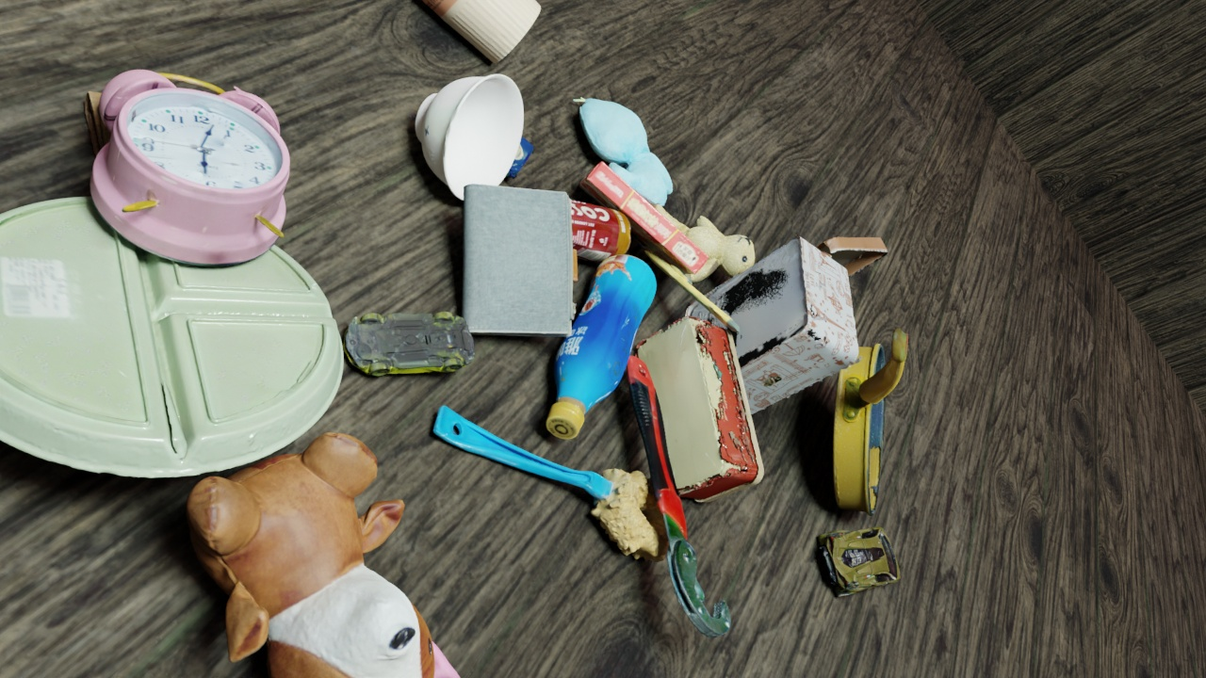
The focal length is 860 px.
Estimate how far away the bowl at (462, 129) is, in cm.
79.8
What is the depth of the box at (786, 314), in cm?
96.0
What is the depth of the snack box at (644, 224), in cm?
92.9
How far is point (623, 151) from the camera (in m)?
0.97
